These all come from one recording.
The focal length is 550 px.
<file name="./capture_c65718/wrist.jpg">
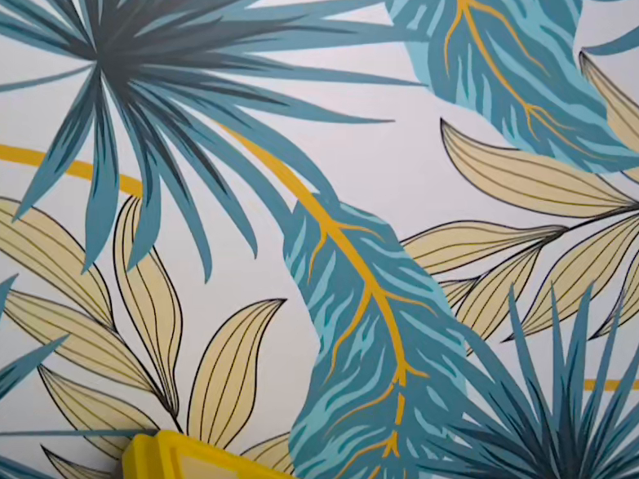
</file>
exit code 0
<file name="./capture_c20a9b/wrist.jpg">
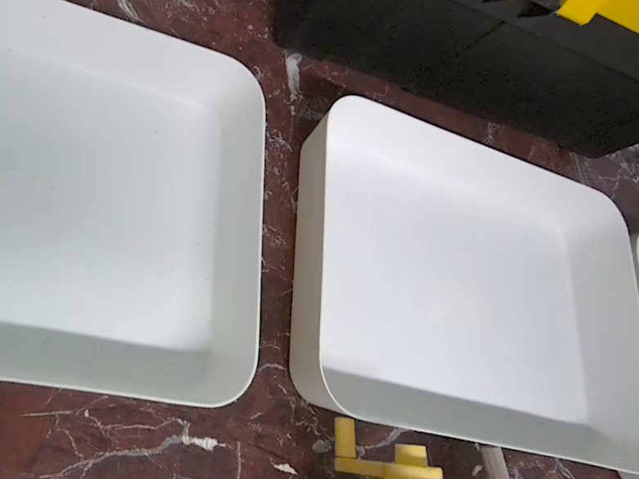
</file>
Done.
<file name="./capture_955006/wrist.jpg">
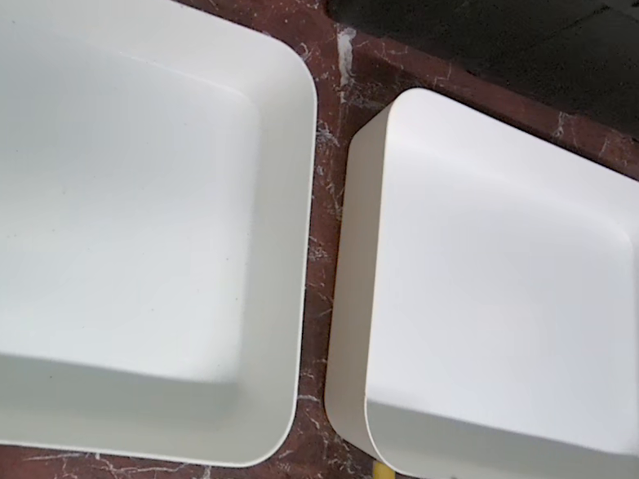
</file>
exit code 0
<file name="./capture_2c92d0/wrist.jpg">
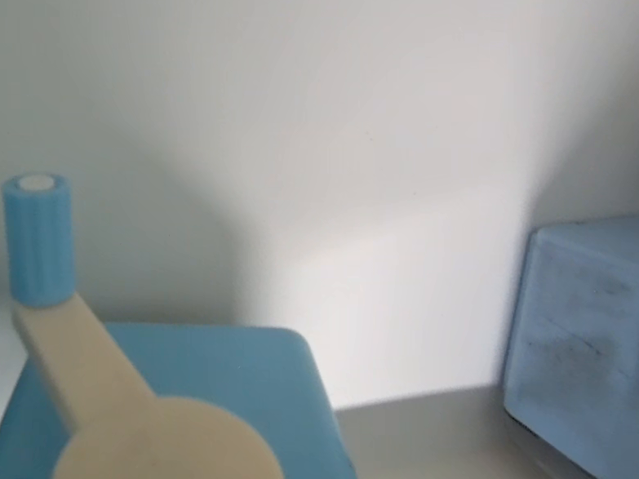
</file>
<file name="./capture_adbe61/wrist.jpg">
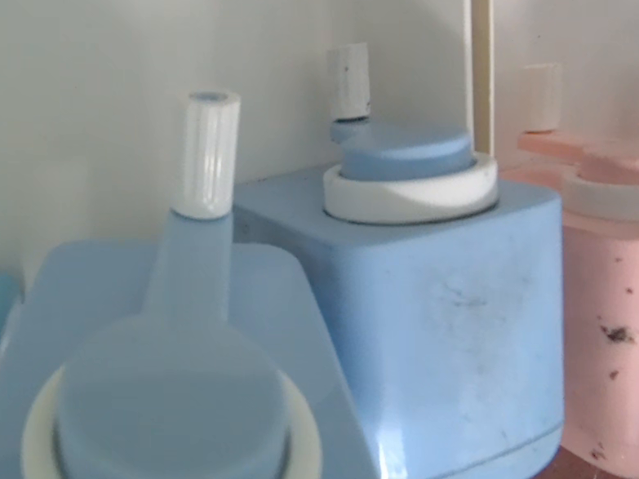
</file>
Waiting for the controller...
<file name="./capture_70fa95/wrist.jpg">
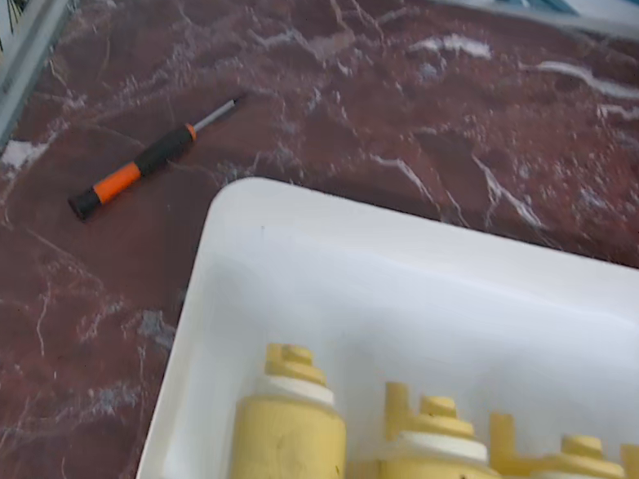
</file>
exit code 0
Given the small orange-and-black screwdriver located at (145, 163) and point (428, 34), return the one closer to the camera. Should be the small orange-and-black screwdriver located at (145, 163).
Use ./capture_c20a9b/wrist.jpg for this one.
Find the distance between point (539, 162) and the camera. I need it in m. Around 0.539 m.
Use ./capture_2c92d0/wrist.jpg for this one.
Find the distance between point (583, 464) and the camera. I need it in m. I'd say 0.159 m.
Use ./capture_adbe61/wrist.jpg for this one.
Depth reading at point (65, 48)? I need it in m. 0.140 m, roughly.
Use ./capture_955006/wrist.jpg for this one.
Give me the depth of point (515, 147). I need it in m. Close to 0.379 m.
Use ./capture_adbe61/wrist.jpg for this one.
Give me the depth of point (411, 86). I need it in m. Maybe 0.169 m.
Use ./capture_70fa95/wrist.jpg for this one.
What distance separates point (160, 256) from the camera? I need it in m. Estimated at 0.329 m.
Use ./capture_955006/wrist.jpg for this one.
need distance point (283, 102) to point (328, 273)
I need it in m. Straight line: 0.094 m.
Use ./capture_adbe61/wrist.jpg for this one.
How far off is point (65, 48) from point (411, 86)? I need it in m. My estimate is 0.099 m.
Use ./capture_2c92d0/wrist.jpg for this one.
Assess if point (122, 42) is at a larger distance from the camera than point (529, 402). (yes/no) no
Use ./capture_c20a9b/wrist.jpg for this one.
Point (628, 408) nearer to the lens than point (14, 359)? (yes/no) no
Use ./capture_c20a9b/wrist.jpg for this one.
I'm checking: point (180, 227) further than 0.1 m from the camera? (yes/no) yes
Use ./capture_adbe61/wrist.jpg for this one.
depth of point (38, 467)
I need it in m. About 0.055 m from the camera.
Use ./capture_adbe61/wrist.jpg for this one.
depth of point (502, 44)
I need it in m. The camera is 0.213 m from point (502, 44).
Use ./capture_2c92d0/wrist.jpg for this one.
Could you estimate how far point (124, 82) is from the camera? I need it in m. That's 0.108 m.
